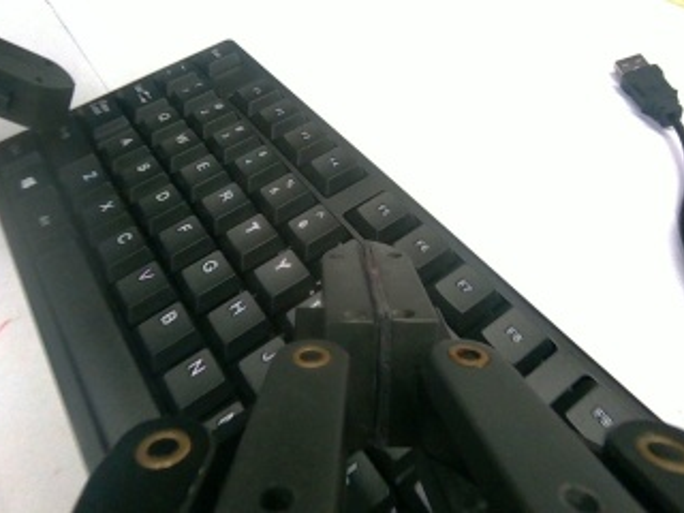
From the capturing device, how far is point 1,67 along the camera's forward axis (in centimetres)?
16.3

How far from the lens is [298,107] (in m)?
0.190

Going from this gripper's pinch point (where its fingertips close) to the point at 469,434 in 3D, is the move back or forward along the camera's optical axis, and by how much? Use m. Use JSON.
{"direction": "back", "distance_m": 0.054}

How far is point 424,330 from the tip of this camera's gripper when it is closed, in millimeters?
36

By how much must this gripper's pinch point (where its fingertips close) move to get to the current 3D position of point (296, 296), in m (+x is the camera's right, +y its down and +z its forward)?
(-0.018, 0.006, 0.030)

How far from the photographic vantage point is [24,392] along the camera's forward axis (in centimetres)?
14.5

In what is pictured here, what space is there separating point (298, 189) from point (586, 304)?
107 mm

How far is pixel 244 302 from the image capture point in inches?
5.51

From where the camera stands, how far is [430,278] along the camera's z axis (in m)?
0.145

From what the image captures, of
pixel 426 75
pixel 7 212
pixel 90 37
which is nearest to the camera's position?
pixel 7 212

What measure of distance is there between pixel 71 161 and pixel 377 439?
0.546 ft

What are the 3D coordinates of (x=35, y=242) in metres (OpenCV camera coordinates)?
(-0.108, -0.005, 0.158)

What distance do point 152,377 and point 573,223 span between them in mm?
160

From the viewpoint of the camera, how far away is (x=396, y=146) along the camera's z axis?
207mm

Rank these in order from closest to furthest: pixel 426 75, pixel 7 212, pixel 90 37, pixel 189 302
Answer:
pixel 189 302, pixel 7 212, pixel 426 75, pixel 90 37

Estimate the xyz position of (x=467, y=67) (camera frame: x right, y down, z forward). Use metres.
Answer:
(0.064, -0.097, 0.241)

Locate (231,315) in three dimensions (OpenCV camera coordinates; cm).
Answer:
(-3.3, 1.8, 13.7)

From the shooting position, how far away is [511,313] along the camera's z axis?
135 millimetres

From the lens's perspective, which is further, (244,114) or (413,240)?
(244,114)

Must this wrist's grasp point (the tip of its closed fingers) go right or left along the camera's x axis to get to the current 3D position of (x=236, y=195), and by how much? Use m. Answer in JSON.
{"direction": "left", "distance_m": 0.041}

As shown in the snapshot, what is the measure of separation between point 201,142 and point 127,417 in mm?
107

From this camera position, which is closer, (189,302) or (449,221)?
(189,302)

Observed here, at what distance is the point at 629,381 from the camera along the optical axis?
0.147 meters

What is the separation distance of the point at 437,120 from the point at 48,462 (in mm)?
199

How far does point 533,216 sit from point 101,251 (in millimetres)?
159

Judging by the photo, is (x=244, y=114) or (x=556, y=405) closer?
(x=556, y=405)

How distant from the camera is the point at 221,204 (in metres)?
0.162
